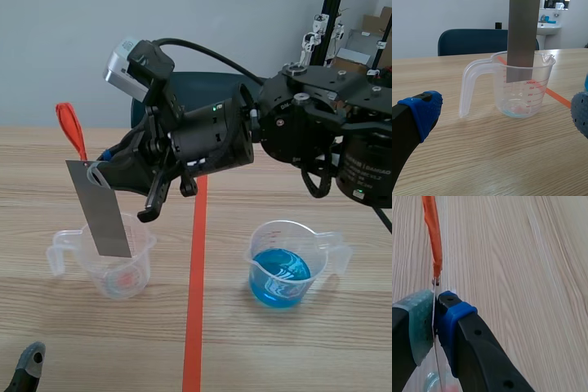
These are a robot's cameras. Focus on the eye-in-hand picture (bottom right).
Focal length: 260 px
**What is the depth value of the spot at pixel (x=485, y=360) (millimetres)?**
About 74 millimetres.

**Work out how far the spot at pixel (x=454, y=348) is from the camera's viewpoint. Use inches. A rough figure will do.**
Depth: 4 inches.

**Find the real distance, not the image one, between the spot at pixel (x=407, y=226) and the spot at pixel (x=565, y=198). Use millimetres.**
Around 267 millimetres.

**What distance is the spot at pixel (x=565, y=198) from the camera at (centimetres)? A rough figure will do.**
It's roughly 45 centimetres from the lens.

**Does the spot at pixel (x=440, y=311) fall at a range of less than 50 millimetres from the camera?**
no

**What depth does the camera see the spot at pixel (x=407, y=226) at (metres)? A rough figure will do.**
Depth: 0.40 metres.

